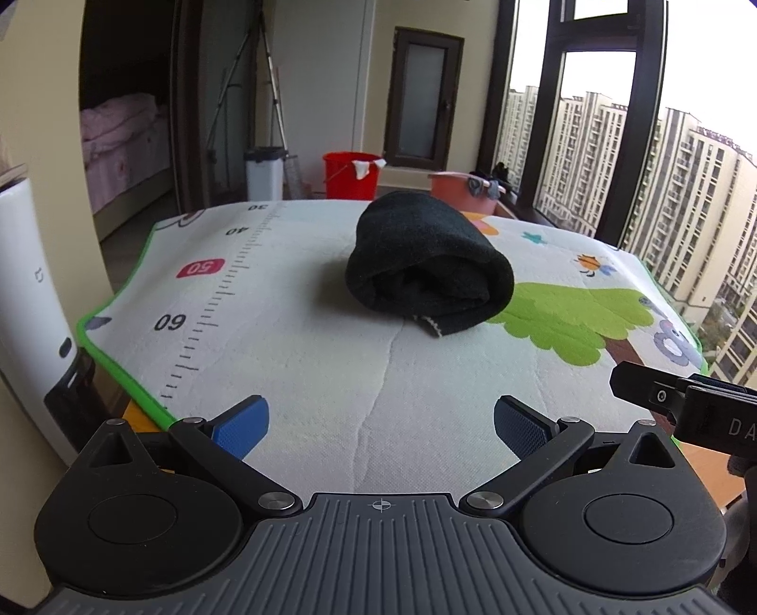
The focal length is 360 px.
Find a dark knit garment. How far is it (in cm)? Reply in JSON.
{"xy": [419, 261], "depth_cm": 27.1}
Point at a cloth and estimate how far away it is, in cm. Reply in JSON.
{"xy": [377, 406], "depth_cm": 23.8}
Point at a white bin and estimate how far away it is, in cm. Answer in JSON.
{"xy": [264, 163], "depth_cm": 158.9}
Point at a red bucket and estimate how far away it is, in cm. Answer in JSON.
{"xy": [343, 184], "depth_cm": 186.2}
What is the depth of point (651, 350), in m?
0.31
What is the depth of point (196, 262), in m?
0.37
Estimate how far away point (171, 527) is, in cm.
4.9
